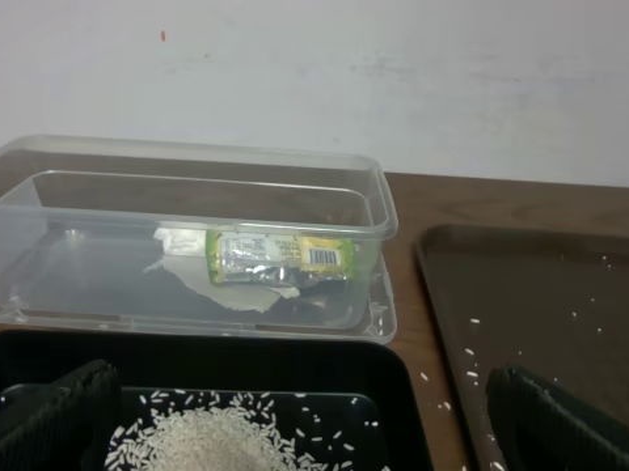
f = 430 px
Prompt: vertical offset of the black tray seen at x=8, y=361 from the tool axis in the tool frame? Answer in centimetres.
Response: down: 11.5 cm

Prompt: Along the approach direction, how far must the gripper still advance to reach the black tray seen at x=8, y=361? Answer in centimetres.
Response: around 13.1 cm

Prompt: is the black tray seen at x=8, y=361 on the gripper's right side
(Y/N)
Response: N

